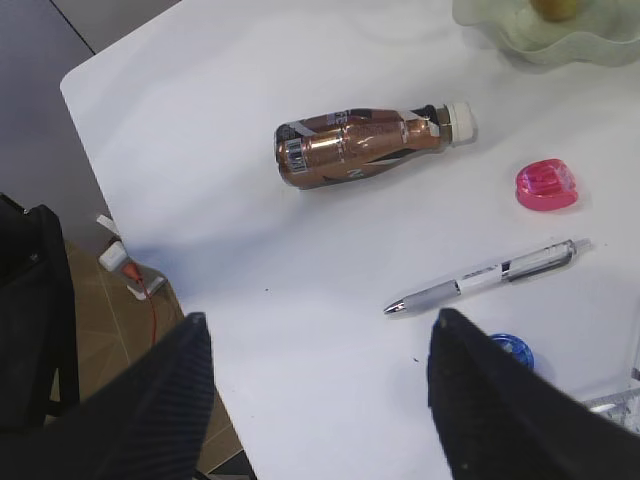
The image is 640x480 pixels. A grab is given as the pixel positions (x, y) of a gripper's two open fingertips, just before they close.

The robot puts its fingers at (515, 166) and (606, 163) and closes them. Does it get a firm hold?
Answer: No

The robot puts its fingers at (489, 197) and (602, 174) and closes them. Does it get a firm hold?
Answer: Yes

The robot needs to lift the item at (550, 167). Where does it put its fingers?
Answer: [[501, 186], [593, 189]]

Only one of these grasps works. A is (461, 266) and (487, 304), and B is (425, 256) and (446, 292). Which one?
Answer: A

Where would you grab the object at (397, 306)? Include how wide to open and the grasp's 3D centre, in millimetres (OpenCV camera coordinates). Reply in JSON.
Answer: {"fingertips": [[468, 263], [488, 303]], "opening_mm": 34, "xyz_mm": [112, 45, 351]}

